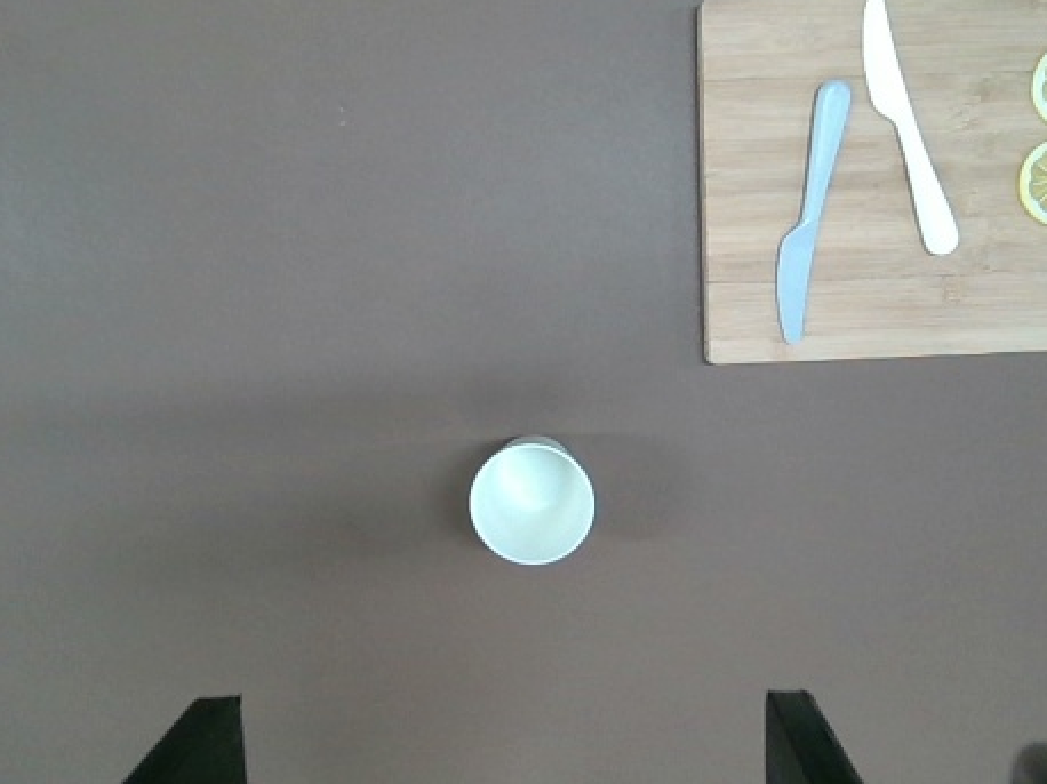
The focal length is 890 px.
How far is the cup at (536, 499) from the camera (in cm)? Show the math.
True span ~ 8.0 cm
Opposite edges: (489, 546), (575, 461)
Apparent span = sqrt((575 - 489)**2 + (546 - 461)**2) = 121 px
Distance = focal length * true span / apparent span = 890 * 8.0 / 121 = 58.8 cm
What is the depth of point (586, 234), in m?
0.603
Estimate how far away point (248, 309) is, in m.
0.606
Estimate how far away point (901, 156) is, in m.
0.591
